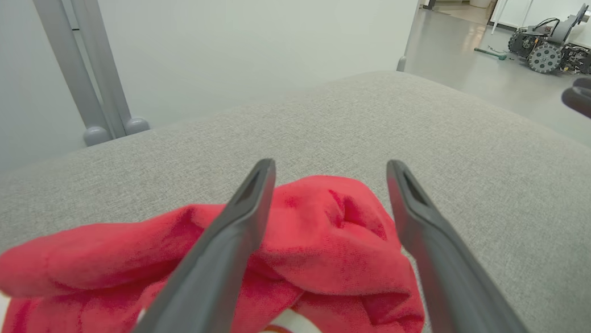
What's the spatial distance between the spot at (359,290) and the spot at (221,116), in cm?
31 centimeters.
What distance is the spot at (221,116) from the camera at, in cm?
37 centimeters.
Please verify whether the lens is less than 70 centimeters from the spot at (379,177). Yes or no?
Yes.
